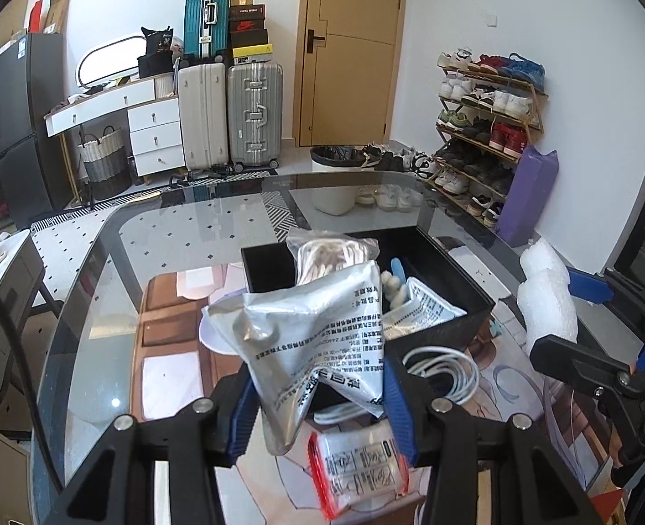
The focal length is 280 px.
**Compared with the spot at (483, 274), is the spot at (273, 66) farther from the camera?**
Yes.

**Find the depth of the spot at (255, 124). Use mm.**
Somewhere near 1581 mm.

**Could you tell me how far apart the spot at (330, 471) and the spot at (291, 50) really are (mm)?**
approx 2384 mm

